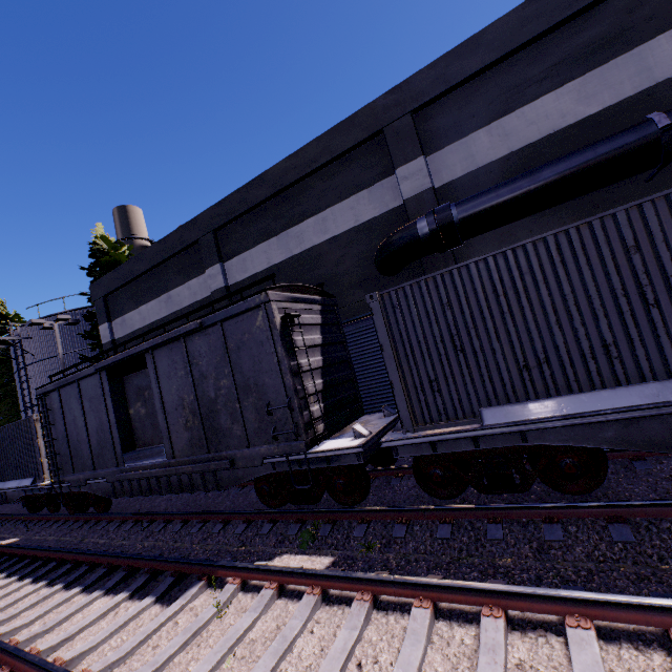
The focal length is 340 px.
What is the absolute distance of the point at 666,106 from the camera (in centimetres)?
779

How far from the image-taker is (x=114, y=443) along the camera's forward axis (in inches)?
392

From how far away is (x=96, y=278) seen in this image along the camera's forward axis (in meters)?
22.7

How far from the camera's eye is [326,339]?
8539mm

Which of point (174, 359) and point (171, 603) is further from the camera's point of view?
point (174, 359)

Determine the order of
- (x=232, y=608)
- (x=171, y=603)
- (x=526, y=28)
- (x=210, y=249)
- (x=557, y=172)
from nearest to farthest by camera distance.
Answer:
(x=232, y=608) < (x=171, y=603) < (x=557, y=172) < (x=526, y=28) < (x=210, y=249)

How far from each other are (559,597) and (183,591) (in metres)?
5.59

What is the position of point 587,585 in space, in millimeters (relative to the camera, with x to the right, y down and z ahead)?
(2810, 2786, 3754)

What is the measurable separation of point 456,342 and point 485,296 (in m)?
0.88

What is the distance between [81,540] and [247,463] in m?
7.11

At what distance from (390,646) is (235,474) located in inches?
205

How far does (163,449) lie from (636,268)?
43.5ft

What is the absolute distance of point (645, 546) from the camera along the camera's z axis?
4.12 m

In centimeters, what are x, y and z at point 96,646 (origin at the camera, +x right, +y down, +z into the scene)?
(-341, 441, 477)

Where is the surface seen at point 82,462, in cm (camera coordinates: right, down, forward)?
(-822, 410, 1090)

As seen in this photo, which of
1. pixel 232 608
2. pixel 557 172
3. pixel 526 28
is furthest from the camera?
pixel 526 28

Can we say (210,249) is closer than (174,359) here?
No

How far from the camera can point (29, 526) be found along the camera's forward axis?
13031mm

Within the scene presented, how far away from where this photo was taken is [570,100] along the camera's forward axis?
8617 millimetres

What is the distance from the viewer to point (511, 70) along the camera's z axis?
362 inches

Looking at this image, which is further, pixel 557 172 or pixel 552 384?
pixel 557 172

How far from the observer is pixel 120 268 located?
17688 millimetres

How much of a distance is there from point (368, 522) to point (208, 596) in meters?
2.87
